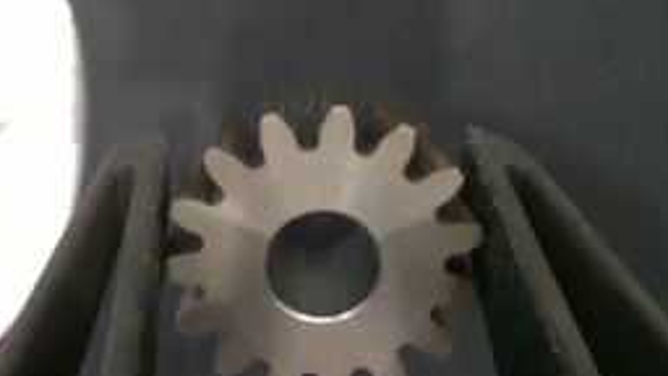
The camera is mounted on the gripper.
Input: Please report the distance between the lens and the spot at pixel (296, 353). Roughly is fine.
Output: Approximately 0.11 metres.
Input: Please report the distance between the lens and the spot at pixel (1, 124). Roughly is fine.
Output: Approximately 0.15 metres.
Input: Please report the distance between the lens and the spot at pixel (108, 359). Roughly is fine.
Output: Approximately 0.08 metres.
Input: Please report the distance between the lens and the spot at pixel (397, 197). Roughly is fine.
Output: Approximately 0.11 metres.
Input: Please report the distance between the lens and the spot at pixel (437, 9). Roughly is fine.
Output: Approximately 0.15 metres.
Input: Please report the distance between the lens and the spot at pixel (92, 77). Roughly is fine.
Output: Approximately 0.15 metres.
